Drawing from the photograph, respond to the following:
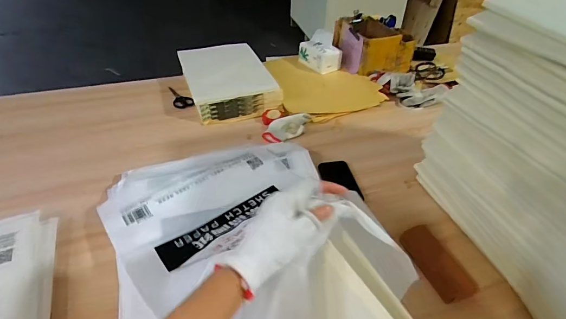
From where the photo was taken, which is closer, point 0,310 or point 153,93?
point 0,310

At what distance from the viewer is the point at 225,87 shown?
3.537 ft

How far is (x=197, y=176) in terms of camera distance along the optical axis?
0.813 metres

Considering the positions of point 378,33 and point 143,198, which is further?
point 378,33

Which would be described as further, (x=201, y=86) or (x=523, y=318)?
(x=201, y=86)

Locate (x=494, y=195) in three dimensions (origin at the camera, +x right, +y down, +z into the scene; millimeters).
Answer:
(375, 63, 627)

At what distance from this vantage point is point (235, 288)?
0.346m

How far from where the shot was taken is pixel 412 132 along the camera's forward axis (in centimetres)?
102.8

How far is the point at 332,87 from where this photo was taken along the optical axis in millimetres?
1189

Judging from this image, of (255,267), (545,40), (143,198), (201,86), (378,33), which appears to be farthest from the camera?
(378,33)

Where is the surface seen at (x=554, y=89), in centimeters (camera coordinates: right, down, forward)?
(36.7, -9.4, 47.7)

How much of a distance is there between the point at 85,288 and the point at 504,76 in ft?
2.678

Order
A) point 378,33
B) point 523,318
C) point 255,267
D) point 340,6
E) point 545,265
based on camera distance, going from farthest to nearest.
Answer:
point 340,6 → point 378,33 → point 523,318 → point 545,265 → point 255,267

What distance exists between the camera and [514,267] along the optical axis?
25.03 inches

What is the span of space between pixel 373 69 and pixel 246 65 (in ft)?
1.472

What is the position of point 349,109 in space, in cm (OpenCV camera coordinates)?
(20.7, -15.5, 110.3)

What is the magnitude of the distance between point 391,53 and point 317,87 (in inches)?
11.45

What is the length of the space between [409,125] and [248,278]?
830 millimetres

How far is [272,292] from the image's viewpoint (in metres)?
0.408

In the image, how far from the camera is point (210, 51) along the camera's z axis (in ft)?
4.106

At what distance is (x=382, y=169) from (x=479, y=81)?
0.374 meters

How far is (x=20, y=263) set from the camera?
644 millimetres

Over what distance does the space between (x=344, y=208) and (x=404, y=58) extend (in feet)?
3.299
